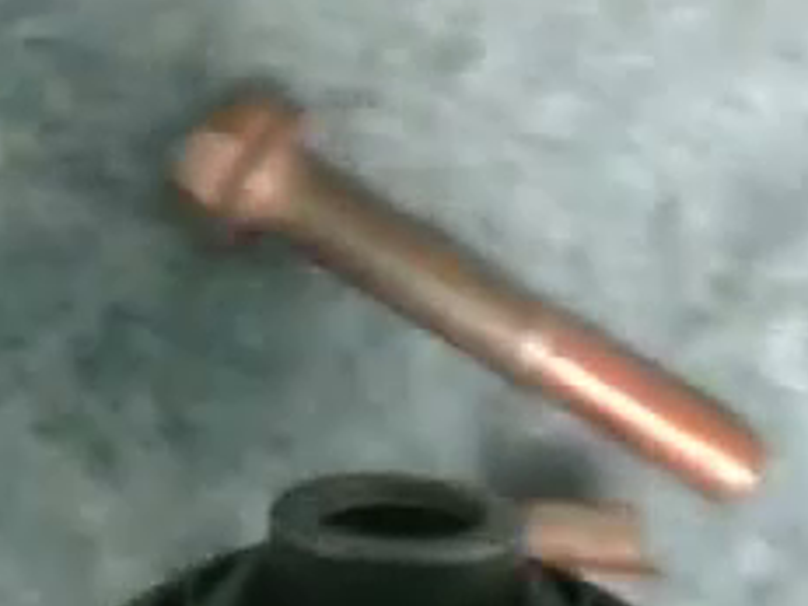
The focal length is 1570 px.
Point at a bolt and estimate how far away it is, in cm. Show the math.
Pixel: (246, 169)
Endpoints: (200, 125), (730, 496)
Size in the image = √((730 - 200)² + (496 - 125)²) = 647 px
Physical size ≈ 7.2 cm
Distance from the camera = focal length × physical size / size in the image = 1570 × 7.2 / 647 = 17.5 cm
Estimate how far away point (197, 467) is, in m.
0.180
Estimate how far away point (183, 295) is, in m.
0.184
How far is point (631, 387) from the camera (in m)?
0.176
